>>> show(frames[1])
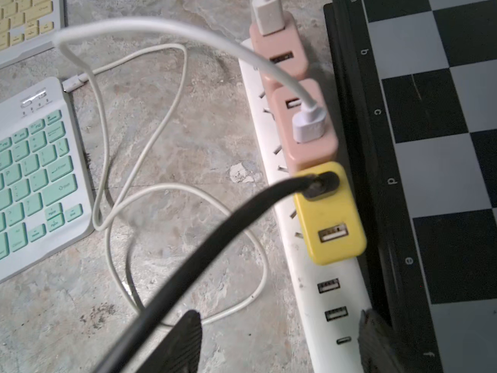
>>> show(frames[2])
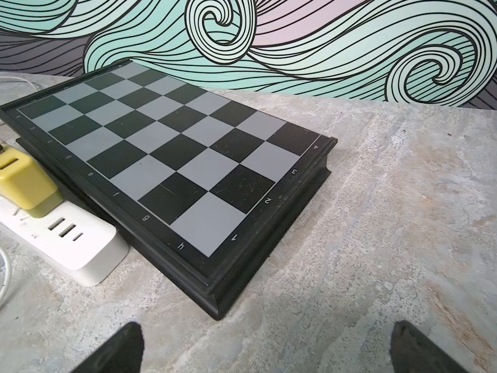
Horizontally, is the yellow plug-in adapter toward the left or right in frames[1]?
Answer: right
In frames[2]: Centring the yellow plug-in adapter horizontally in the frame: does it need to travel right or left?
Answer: right
